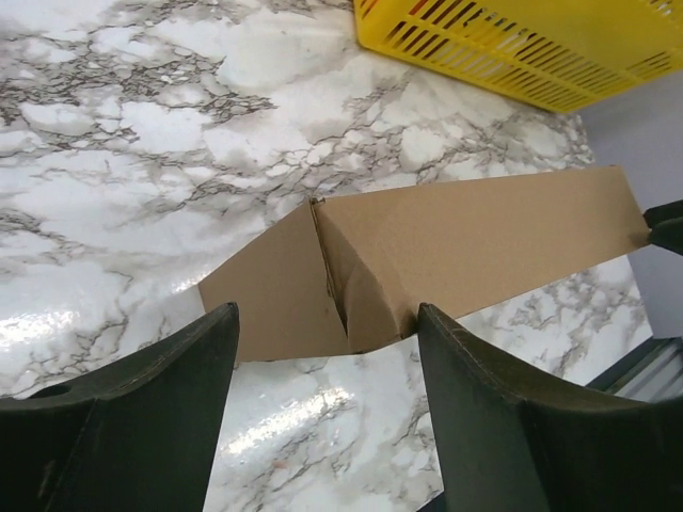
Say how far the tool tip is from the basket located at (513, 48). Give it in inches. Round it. 17 inches.
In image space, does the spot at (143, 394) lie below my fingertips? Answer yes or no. Yes.
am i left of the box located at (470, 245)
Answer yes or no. Yes.
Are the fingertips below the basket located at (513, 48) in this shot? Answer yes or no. Yes.
